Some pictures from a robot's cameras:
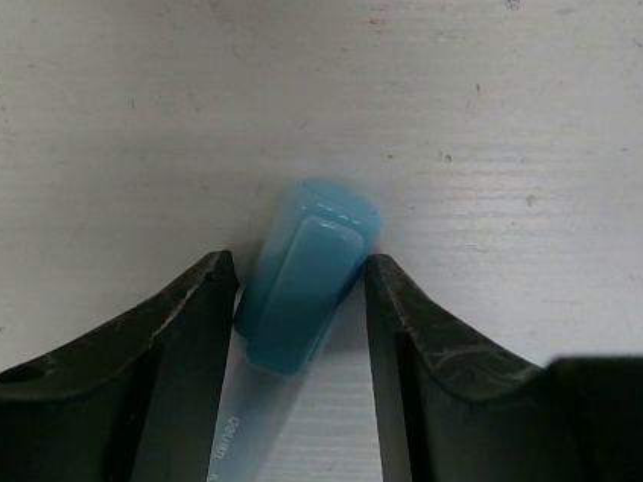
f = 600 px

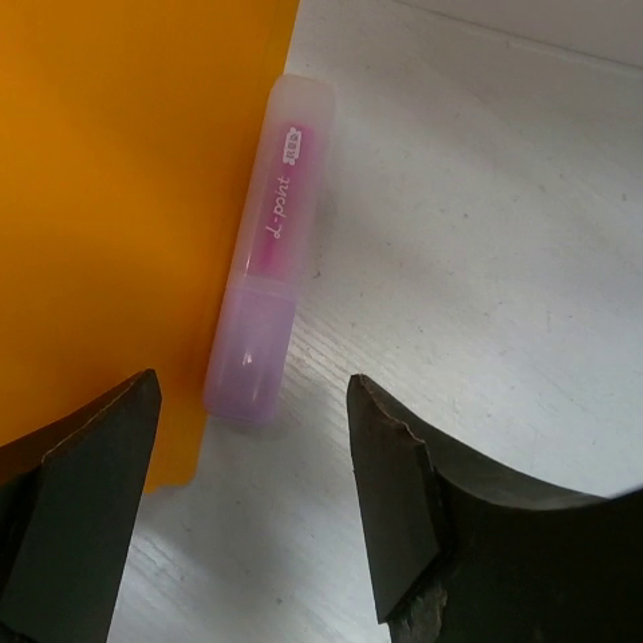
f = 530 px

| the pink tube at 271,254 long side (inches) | 4.7 |
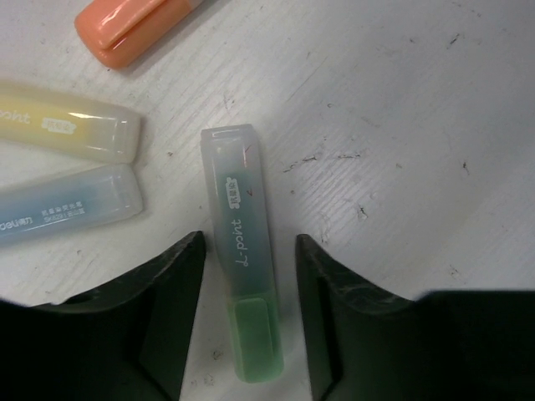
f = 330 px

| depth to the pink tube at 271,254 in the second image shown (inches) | 6.5 |
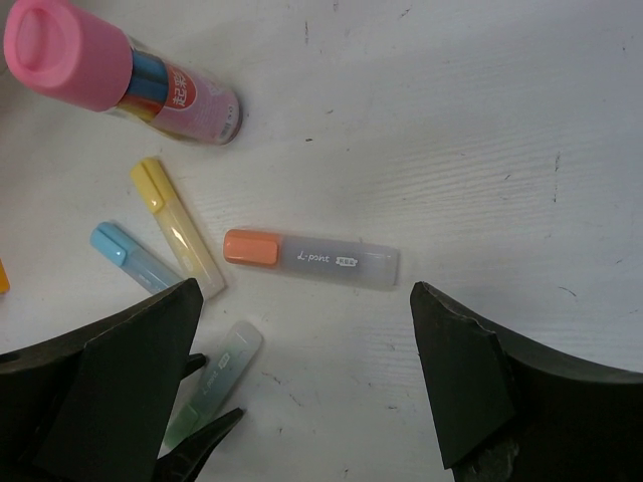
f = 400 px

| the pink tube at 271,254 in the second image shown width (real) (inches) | 0.9 |
